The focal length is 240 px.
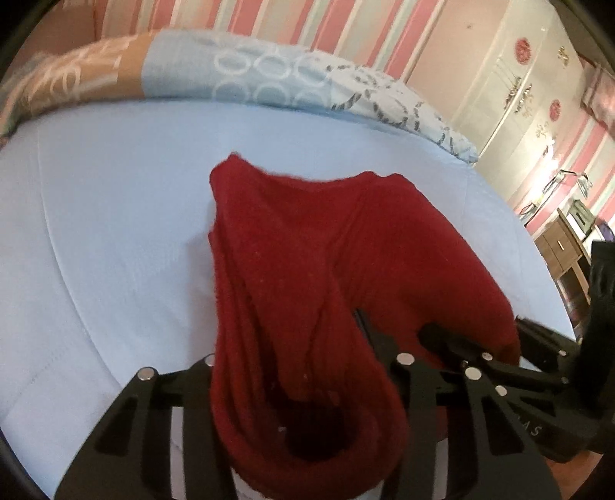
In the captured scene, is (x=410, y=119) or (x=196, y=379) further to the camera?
(x=410, y=119)

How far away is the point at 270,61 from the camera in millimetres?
443

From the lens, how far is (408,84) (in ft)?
4.16

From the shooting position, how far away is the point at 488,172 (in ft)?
4.23

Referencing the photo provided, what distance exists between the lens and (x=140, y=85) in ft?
1.17

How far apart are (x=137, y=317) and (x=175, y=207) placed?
0.13 m

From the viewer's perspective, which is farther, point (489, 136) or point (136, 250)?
point (489, 136)

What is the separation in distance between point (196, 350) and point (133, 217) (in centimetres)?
15.8

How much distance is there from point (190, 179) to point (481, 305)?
1.056 feet

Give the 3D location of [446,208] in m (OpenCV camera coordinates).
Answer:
(0.296, -0.096, 0.438)

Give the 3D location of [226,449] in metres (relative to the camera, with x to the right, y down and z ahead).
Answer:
(-0.021, 0.051, 0.043)

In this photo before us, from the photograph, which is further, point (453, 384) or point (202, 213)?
point (202, 213)

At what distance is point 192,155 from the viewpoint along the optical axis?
29.3 cm

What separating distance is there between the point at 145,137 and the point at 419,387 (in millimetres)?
456

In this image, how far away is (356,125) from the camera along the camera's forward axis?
576 millimetres

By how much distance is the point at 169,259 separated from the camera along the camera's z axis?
0.618 feet

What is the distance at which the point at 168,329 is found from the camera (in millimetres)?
152

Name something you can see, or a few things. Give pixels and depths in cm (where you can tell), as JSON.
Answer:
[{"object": "light blue bedsheet", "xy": [107, 230], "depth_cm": 17.9}, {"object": "dark red knit garment", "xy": [307, 238]}, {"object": "patterned quilt", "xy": [250, 73], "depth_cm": 43.3}, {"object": "white wardrobe", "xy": [515, 88]}, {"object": "wooden bedside cabinet", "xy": [561, 245]}]
